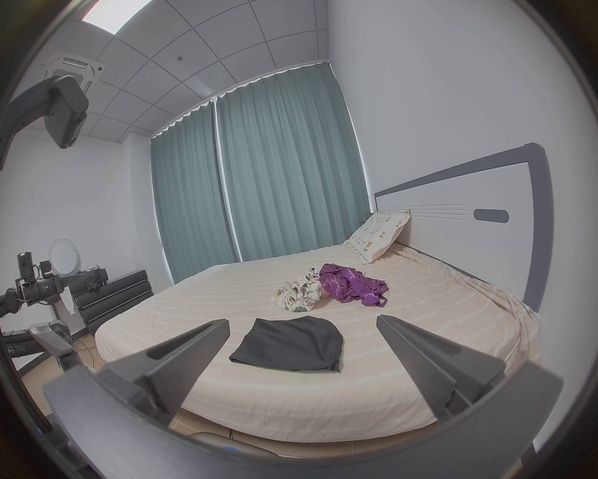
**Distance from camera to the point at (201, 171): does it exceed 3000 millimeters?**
no

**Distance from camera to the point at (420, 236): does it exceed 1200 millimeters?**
no

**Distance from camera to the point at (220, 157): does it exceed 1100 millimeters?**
yes

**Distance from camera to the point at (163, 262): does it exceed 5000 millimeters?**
no

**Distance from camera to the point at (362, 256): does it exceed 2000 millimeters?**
no

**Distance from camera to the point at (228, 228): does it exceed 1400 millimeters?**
yes

